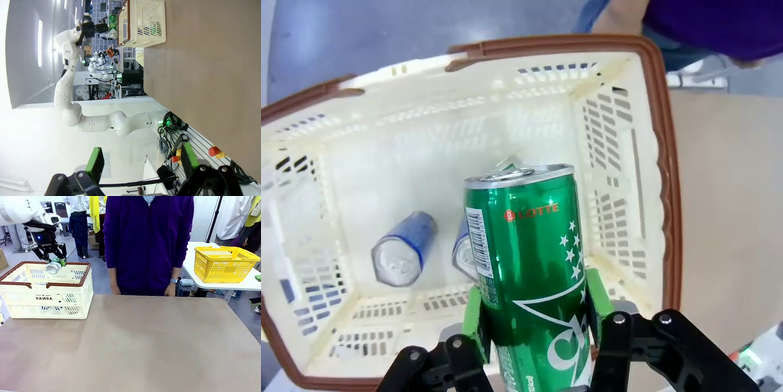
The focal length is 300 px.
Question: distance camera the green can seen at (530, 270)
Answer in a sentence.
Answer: Its depth is about 106 mm.

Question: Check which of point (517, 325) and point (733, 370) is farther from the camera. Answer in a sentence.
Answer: My answer is point (517, 325).

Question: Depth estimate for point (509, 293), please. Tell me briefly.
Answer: 109 mm from the camera.

